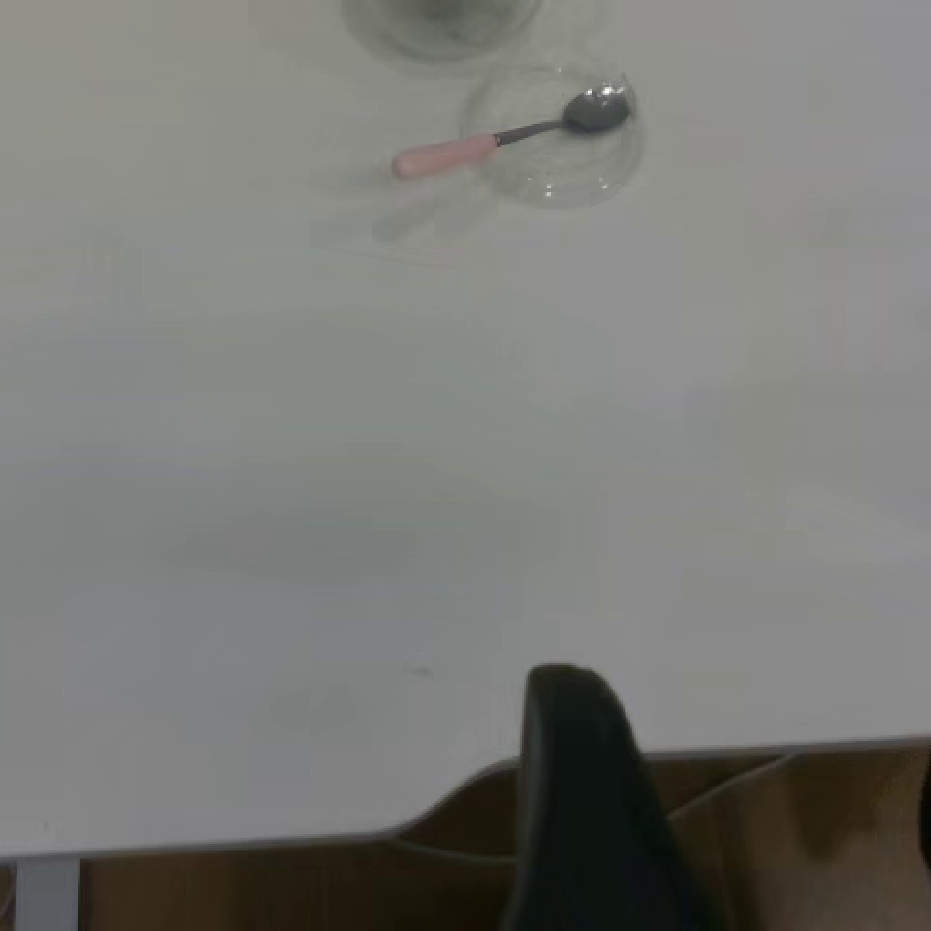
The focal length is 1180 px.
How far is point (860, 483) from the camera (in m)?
0.510
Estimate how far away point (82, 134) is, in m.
0.586
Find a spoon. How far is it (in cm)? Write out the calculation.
Position in the image: (602, 107)
Edge pixels: (399, 176), (627, 100)
Span in pixels = √((627 − 399)² + (176 − 100)²) = 240 px
True span ≈ 12.3 cm
Depth = focal length × true span / span in pixels = 1180 × 12.3 / 240 = 60.5 cm
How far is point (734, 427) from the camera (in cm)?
52.1
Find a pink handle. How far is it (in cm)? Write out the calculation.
Position in the image: (429, 160)
Edge pixels: (392, 169), (496, 143)
Span in pixels = √((496 − 392)² + (169 − 143)²) = 107 px
True span ≈ 5.3 cm
Depth = focal length × true span / span in pixels = 1180 × 5.3 / 107 = 58.4 cm
